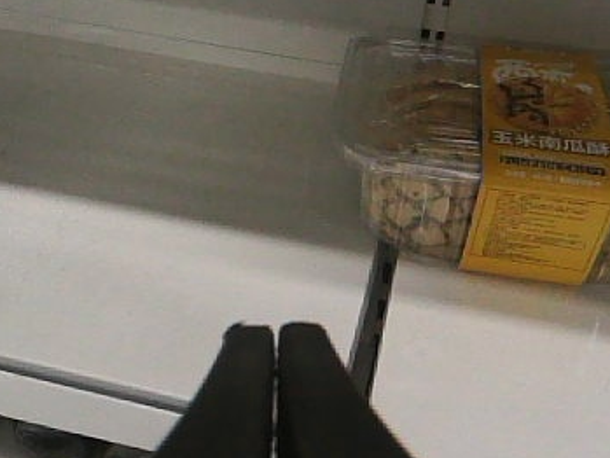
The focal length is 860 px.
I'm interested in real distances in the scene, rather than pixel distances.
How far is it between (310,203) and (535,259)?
0.16m

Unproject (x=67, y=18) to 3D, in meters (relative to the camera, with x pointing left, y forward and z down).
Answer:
(0.207, 0.738, -0.184)

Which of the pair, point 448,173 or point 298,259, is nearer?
point 448,173

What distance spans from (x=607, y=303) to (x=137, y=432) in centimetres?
28.1

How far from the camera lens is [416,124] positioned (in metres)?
0.51

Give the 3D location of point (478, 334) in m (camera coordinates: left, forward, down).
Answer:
(-0.097, 0.497, 0.059)

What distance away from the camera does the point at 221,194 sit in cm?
59.2

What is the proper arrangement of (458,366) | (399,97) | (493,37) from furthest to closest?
1. (493,37)
2. (399,97)
3. (458,366)

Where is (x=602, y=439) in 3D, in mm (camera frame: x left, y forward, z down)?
(-148, 449, 104)

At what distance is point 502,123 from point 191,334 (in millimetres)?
215

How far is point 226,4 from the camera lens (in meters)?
0.69

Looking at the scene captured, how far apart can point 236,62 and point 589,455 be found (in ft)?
1.39

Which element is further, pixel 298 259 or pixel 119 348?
pixel 298 259

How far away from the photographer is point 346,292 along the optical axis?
1.714 feet

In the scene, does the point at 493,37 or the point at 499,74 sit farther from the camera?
the point at 493,37

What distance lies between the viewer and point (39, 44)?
2.441 feet

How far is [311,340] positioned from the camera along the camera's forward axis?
0.369 feet

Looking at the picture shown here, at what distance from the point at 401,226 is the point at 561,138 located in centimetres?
10.5

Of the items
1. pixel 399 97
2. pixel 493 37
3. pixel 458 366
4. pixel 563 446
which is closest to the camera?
pixel 563 446

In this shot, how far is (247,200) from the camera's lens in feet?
1.93

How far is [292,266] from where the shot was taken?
0.54m

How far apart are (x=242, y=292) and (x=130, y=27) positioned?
31.6 centimetres

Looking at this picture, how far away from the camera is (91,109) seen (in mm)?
668
